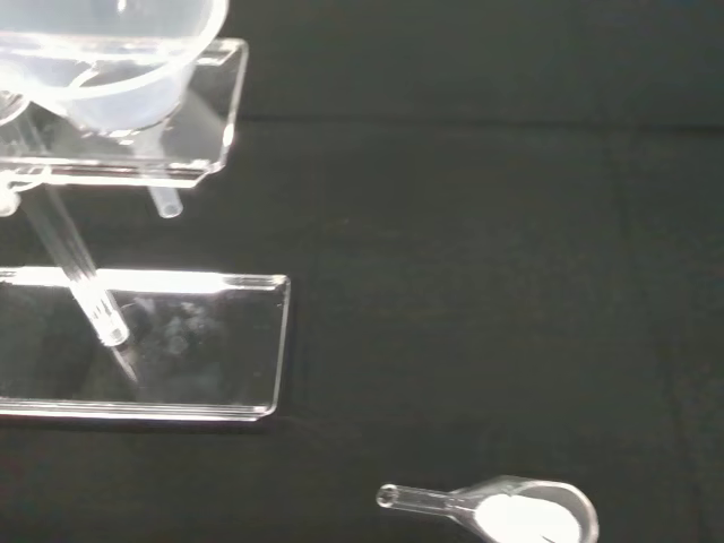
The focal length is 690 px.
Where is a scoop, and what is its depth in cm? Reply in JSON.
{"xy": [503, 514], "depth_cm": 34.8}
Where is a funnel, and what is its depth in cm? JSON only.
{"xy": [108, 62], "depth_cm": 26.8}
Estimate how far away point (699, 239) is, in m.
0.472
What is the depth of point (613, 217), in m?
0.483
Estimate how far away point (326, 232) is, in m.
0.472
